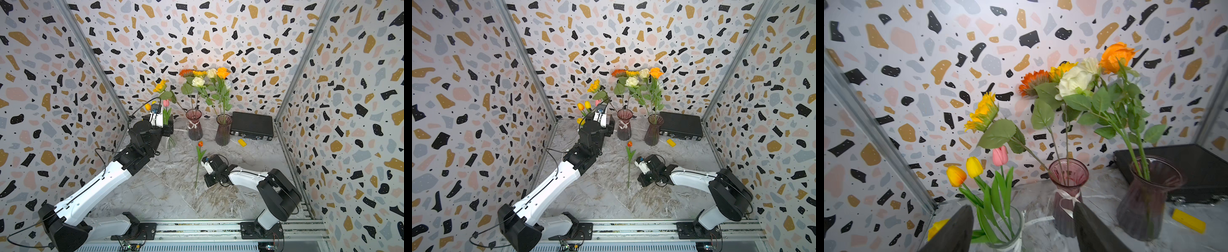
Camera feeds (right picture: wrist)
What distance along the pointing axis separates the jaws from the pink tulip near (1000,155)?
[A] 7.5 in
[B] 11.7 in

[A] 7.5 in

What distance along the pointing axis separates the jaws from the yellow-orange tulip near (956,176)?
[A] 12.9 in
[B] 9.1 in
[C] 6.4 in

[C] 6.4 in

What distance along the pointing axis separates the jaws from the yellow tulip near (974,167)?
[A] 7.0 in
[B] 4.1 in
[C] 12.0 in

[A] 7.0 in

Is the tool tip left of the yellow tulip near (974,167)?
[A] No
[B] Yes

[A] No

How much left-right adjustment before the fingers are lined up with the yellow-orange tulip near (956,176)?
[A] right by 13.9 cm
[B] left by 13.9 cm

[B] left by 13.9 cm

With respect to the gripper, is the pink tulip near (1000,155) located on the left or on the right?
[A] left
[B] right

[A] left

